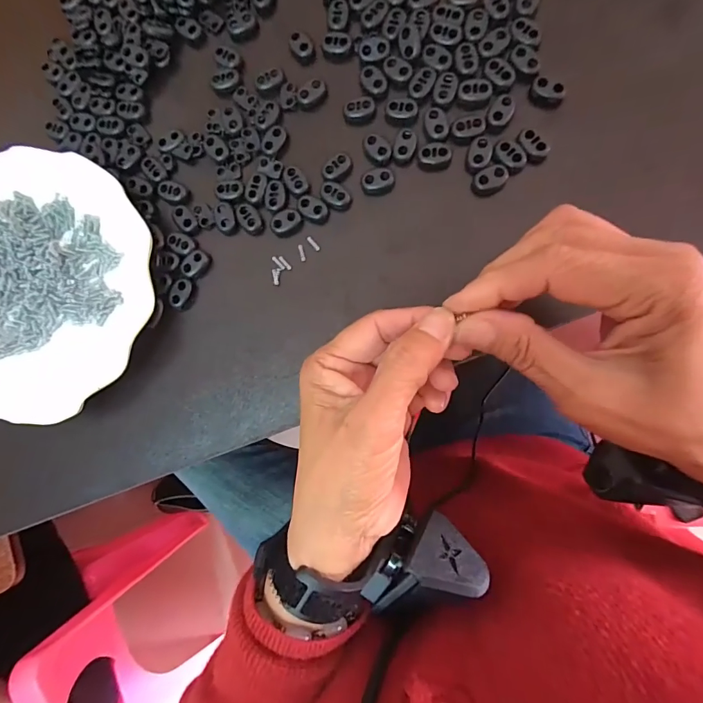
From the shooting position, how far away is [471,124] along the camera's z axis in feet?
0.868

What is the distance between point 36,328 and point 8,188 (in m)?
0.101

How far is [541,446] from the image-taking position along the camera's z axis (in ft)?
1.275

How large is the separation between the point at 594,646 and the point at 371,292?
0.207m

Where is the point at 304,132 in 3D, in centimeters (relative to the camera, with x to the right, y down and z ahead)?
(-3.3, -15.3, 29.4)

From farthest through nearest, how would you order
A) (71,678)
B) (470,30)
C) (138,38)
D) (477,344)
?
1. (71,678)
2. (138,38)
3. (470,30)
4. (477,344)

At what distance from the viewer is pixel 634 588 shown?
19.5cm

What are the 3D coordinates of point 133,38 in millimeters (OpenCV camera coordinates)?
(-155, -223, 300)

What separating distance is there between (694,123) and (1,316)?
480mm

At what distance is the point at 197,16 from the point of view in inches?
11.78

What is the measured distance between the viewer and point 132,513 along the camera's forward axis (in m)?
0.879

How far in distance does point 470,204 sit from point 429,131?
5.3cm

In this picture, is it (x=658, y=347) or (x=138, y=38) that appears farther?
(x=138, y=38)

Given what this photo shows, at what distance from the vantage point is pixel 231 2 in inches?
11.79

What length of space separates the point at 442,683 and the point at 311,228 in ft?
0.842

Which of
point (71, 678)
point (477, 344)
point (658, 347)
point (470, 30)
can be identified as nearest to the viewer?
point (658, 347)

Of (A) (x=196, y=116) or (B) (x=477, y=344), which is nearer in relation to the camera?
(B) (x=477, y=344)

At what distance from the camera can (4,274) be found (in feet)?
0.984

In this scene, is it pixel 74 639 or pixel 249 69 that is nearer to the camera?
pixel 249 69

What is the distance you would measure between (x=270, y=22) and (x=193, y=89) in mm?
73

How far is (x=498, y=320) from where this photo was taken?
0.561 ft

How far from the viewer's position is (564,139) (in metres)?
0.268

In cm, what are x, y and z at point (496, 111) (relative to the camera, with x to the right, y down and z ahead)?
(9.0, -15.0, 26.3)
